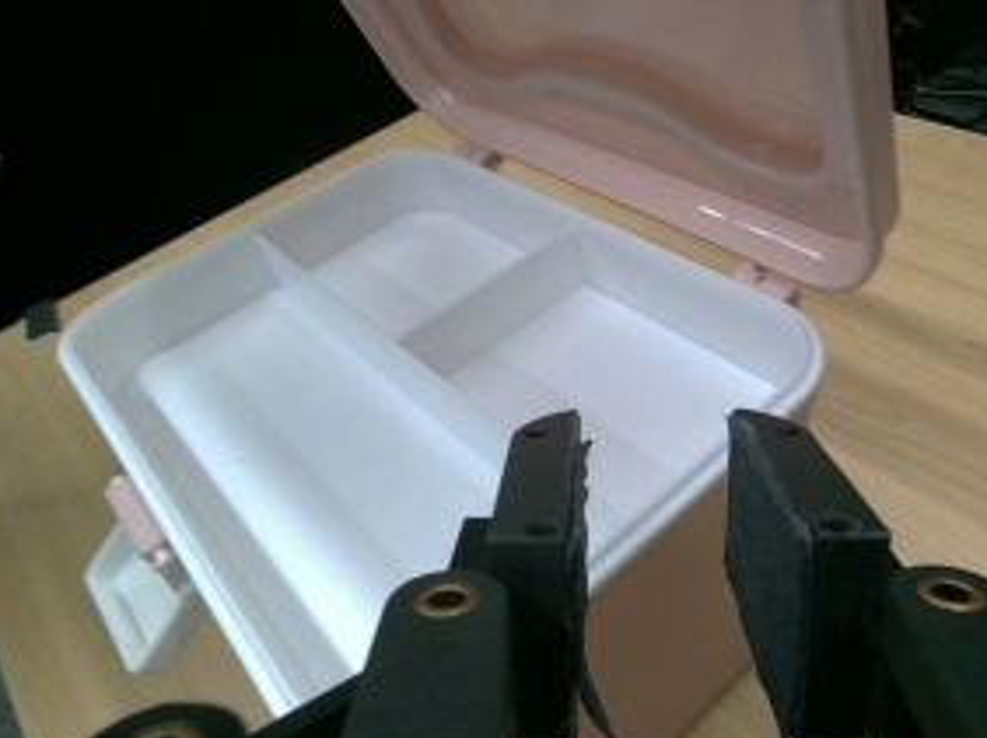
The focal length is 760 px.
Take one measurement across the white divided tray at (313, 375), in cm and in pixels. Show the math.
Physical size: about 16.0 cm
Opposite edges: (172, 543), (700, 270)
Apparent size = sqrt((700 - 172)^2 + (543 - 270)^2) = 594 px
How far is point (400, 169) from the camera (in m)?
0.314
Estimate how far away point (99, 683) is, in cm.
31.3
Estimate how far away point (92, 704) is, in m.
0.307
